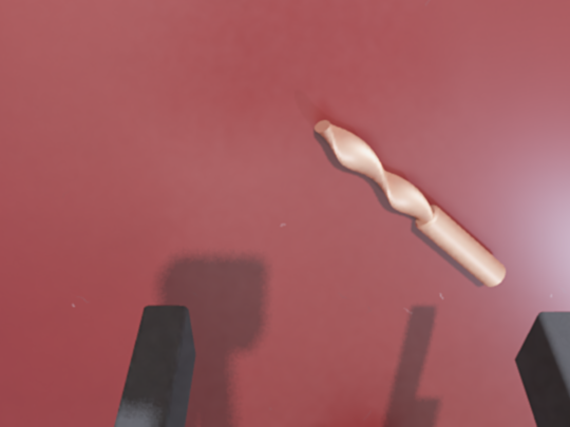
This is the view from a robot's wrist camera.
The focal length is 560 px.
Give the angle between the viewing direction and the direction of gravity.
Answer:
34°
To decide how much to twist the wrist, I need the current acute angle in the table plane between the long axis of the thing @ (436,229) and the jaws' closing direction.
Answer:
42°
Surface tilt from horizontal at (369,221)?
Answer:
0°
